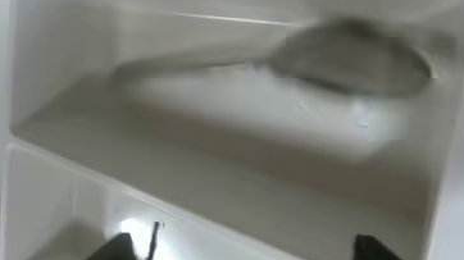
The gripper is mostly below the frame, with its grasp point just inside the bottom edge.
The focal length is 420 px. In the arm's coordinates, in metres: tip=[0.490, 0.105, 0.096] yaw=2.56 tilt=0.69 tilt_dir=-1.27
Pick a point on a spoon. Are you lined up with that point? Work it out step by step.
Spoon: at (342, 56)
Where the gripper would land if it went straight down: (368, 180)
Offset right in the picture ≈ -0.011 m
Offset up in the picture ≈ 0.054 m
Picture right, in the arm's axes = (cos(yaw), sin(yaw)) = (cos(2.56), sin(2.56)) = (-0.836, 0.549)
Picture up, in the arm's axes = (-sin(yaw), cos(yaw)) = (-0.549, -0.836)
Move = offset right × picture right + offset up × picture up = -0.011 × (-0.836, 0.549) + 0.054 × (-0.549, -0.836) = (-0.020, -0.051) m
New position = tip + move = (0.490, 0.105) + (-0.020, -0.051) = (0.470, 0.054) m
Distance to move = √((-0.020)² + (-0.051)²) = 0.055 m
Lined up (within 0.02 m)? 0.055 ≥ 0.02, so no
